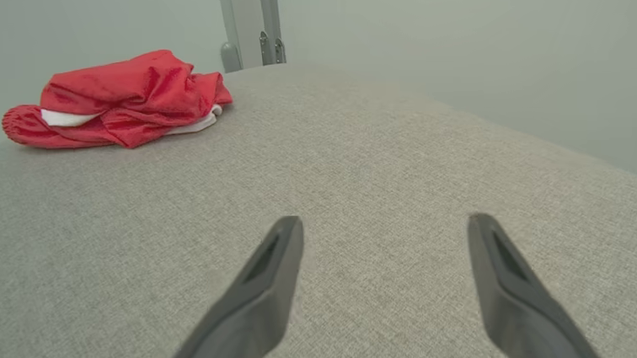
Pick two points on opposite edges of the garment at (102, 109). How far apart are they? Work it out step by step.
Actual size ≈ 19.5 cm
Edge pixels: (4, 132), (222, 81)
Size in pixels = sqrt((222 - 4)^2 + (132 - 81)^2) = 224 px
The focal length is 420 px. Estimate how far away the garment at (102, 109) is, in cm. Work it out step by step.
Depth = focal length * actual size / size in pixels = 420 * 19.5 / 224 = 36.6 cm
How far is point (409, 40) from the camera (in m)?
0.802
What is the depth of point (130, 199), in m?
0.304
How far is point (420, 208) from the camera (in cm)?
28.4
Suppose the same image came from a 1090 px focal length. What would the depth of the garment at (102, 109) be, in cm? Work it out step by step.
Depth = focal length * actual size / size in pixels = 1090 * 19.5 / 224 = 94.9 cm
